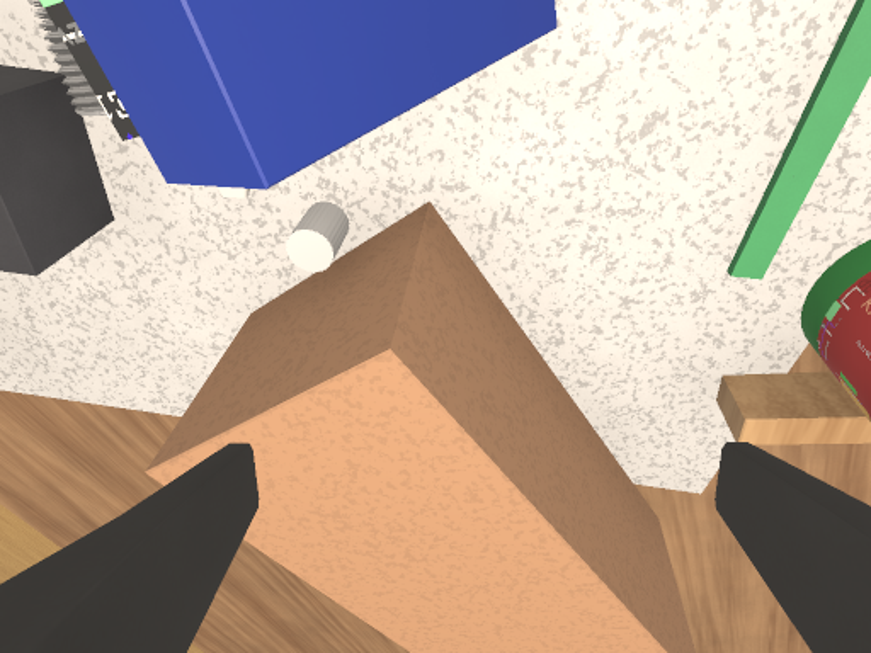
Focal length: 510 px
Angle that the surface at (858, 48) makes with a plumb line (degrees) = 90
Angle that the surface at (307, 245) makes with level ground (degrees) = 0
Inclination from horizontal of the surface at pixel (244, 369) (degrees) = 90
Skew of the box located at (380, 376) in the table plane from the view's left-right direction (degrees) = 55
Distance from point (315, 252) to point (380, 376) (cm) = 7.9
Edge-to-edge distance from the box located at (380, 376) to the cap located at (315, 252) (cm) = 0.6
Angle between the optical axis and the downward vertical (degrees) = 37
